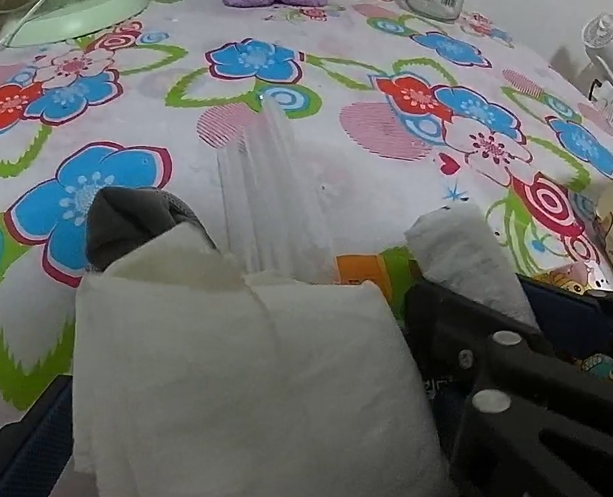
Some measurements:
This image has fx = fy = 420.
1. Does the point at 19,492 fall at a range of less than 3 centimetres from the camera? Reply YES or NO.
NO
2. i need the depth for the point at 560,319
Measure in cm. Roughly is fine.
11 centimetres
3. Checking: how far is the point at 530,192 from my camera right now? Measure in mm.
230 millimetres
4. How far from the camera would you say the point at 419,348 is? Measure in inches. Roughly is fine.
5 inches
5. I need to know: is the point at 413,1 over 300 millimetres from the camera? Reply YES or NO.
YES
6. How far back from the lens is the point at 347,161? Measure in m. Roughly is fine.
0.22 metres
